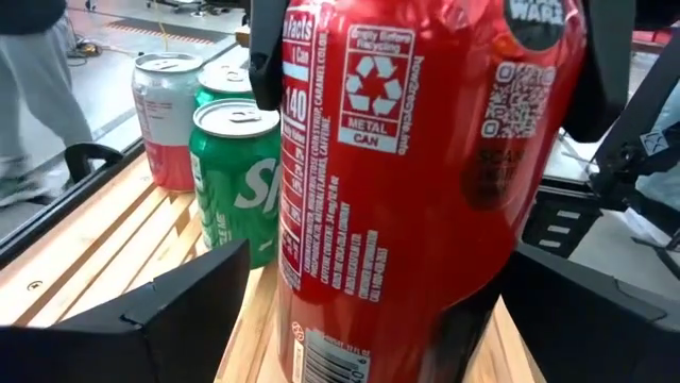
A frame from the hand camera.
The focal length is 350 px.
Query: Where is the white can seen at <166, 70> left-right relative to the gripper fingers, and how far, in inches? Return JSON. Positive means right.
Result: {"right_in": -6.1}
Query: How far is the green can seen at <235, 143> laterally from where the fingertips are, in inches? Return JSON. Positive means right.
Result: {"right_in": -3.0}
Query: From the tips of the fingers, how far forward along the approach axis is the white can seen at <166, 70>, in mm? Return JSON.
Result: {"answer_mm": 201}
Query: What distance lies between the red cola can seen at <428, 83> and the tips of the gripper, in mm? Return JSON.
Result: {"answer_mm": 64}
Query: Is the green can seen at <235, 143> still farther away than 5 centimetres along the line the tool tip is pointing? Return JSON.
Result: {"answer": true}
